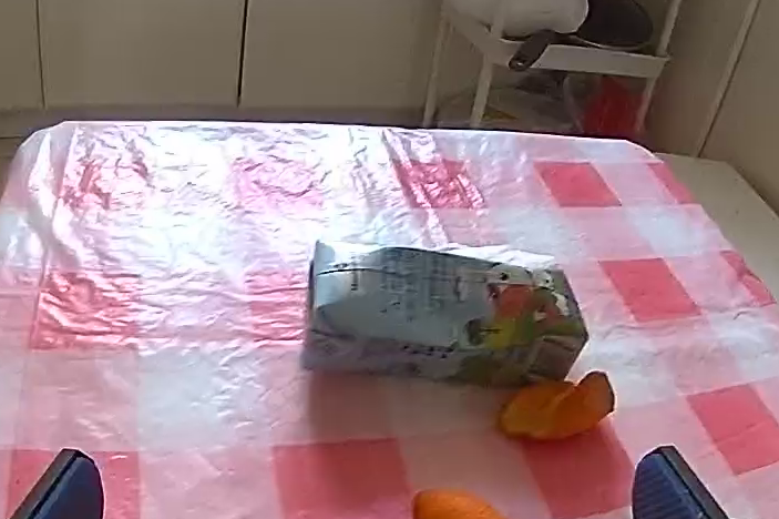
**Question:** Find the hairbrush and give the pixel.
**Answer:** No hairbrush in view.

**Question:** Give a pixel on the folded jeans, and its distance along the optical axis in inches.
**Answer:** Not visible.

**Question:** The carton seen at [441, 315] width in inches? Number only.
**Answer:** 2.4

